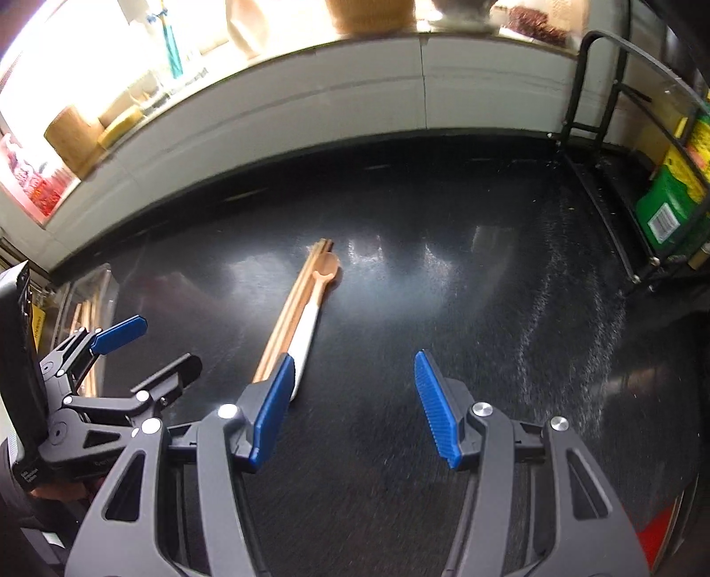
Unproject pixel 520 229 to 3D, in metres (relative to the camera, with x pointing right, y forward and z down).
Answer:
(0.176, 0.250, -0.067)

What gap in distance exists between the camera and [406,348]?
22.1 cm

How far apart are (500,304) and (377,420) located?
14.7 centimetres

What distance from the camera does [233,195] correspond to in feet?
1.16

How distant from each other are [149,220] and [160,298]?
0.19m

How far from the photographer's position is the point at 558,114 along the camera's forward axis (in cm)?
22.8

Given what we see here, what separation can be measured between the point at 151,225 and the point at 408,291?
1.512 ft

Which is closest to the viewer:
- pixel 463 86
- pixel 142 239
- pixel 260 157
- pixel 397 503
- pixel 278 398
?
pixel 278 398

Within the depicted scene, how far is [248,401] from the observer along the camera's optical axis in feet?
0.27

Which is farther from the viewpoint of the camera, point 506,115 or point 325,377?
point 506,115

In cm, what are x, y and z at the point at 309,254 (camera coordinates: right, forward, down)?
(-5.0, 28.3, -3.9)

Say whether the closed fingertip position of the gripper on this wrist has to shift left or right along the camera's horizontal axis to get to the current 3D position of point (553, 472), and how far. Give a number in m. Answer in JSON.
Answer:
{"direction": "right", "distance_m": 0.048}

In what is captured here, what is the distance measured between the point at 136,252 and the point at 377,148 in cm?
44.2

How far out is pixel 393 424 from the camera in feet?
0.64

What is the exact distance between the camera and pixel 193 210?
0.37m

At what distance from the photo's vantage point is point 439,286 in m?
0.24

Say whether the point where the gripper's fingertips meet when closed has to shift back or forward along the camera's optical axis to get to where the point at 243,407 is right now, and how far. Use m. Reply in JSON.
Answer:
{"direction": "back", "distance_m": 0.051}

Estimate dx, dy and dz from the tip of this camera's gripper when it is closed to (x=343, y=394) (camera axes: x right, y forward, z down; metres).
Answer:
(-0.012, 0.085, 0.049)

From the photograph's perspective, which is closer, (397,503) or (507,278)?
(397,503)

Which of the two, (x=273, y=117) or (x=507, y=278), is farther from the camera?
(x=273, y=117)

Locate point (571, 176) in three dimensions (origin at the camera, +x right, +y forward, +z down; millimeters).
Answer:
(292, 260, -156)

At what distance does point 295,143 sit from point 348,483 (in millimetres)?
371

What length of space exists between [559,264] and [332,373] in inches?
9.86

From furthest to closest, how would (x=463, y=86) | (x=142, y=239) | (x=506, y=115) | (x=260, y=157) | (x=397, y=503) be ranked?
(x=142, y=239), (x=260, y=157), (x=506, y=115), (x=463, y=86), (x=397, y=503)

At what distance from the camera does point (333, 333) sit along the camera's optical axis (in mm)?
239

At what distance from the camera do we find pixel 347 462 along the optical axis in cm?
18.8

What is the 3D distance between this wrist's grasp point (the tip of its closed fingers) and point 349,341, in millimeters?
104
